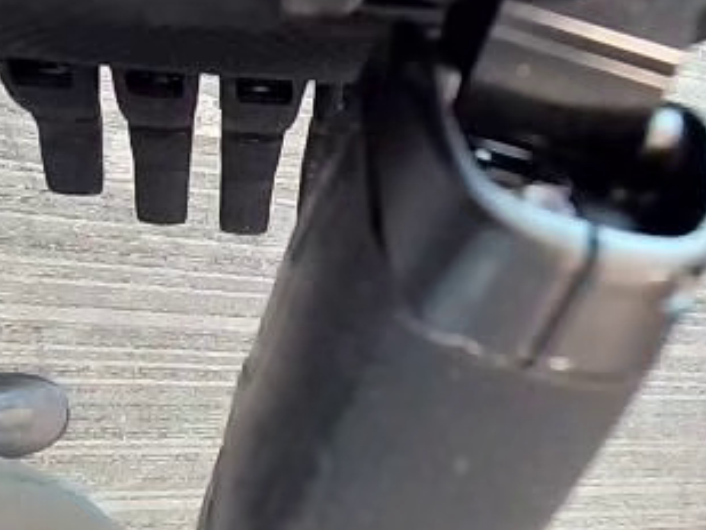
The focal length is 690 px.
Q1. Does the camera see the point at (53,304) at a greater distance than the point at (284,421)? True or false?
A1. true

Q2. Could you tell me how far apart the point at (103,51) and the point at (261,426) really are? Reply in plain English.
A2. 51 mm

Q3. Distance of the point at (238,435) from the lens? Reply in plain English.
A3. The point at (238,435) sits about 76 mm away.

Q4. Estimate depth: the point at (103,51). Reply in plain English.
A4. Around 84 mm.

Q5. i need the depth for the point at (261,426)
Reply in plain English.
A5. Its depth is about 71 mm.

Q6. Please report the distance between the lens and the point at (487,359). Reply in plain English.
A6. 56 mm or so.

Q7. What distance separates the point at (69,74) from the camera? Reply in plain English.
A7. Roughly 116 mm from the viewpoint.

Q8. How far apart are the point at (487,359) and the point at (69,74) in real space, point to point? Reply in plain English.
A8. Just about 94 mm.

